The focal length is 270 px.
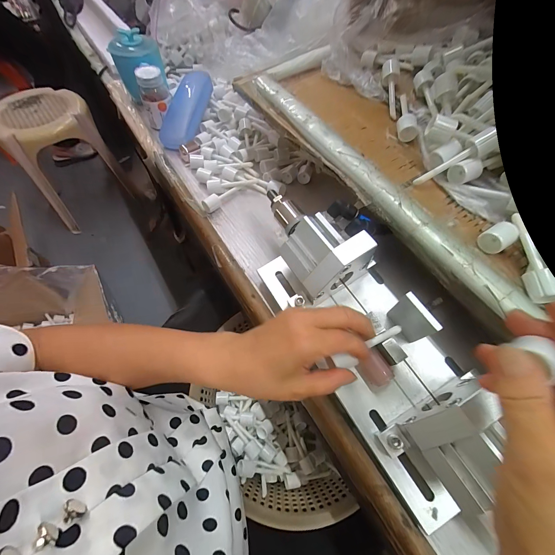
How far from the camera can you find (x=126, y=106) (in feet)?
1.724

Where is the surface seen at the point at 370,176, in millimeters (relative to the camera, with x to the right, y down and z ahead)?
(91, -99, 265)

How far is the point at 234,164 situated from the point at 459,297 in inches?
14.17

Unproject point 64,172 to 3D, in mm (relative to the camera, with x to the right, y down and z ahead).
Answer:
(-1181, -583, 1495)

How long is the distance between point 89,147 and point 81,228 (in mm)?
563

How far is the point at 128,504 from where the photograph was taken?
149 mm

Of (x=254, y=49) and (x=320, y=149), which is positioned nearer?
(x=320, y=149)

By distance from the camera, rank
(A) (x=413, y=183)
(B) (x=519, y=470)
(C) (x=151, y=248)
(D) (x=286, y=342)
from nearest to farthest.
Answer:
(B) (x=519, y=470), (D) (x=286, y=342), (A) (x=413, y=183), (C) (x=151, y=248)

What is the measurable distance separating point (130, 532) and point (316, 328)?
0.152 metres

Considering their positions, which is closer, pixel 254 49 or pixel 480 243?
pixel 480 243

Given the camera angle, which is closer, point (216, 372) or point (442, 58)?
point (216, 372)

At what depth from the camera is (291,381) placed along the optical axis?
0.644 ft

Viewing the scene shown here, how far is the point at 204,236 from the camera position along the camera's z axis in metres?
0.362

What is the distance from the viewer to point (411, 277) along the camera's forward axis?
0.306 meters

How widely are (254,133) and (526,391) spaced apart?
0.479 m

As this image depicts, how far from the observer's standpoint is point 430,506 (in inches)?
8.65

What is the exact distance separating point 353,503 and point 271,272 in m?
0.328

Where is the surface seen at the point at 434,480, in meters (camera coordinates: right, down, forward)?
(0.132, 0.170, 0.226)

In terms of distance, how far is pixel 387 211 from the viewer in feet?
0.836

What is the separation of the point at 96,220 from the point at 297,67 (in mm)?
1363

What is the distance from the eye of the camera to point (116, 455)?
0.167m

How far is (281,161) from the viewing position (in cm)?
44.2

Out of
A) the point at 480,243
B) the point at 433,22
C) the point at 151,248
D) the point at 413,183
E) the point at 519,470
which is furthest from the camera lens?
the point at 151,248
